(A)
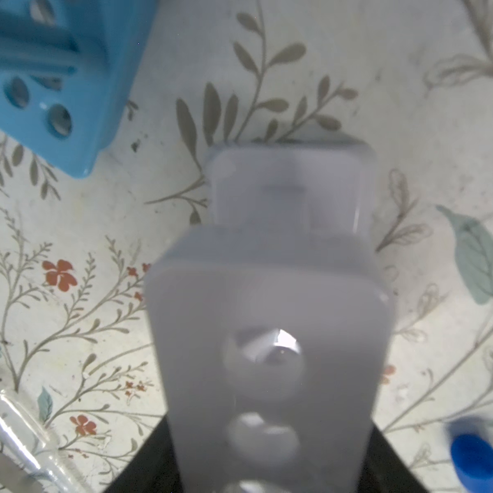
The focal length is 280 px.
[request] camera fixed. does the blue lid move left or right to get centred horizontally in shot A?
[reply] Left
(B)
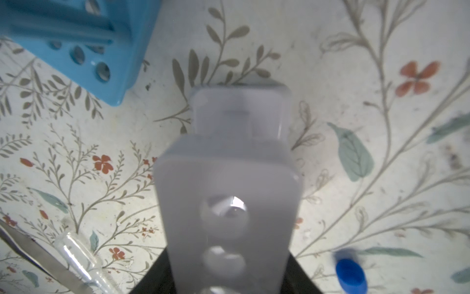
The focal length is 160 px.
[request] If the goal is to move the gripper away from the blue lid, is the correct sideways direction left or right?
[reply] Left
